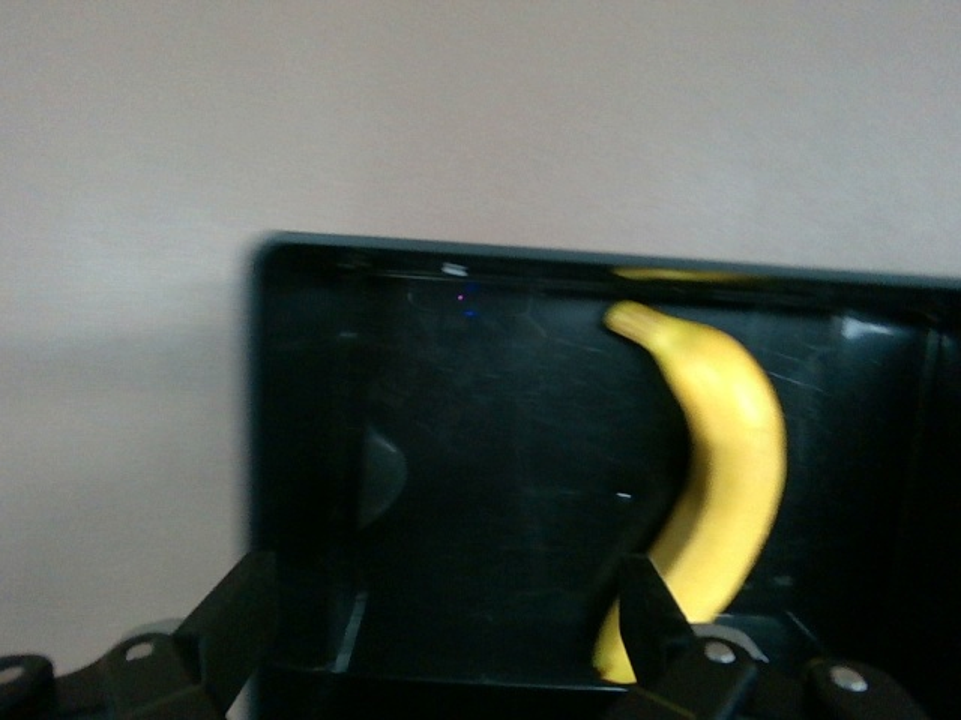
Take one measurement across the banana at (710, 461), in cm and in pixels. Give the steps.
Physical size: about 13.1 cm
Endpoints: (684, 320), (736, 593)
Apparent size = sqrt((736 - 684)^2 + (593 - 320)^2) = 278 px
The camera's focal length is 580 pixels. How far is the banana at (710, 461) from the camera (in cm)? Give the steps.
Distance from the camera = focal length * physical size / apparent size = 580 * 13.1 / 278 = 27.3 cm
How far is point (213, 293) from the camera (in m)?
0.291
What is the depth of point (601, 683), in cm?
31.6
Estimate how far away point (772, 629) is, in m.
0.312
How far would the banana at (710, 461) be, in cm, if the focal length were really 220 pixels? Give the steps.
Distance from the camera = focal length * physical size / apparent size = 220 * 13.1 / 278 = 10.4 cm
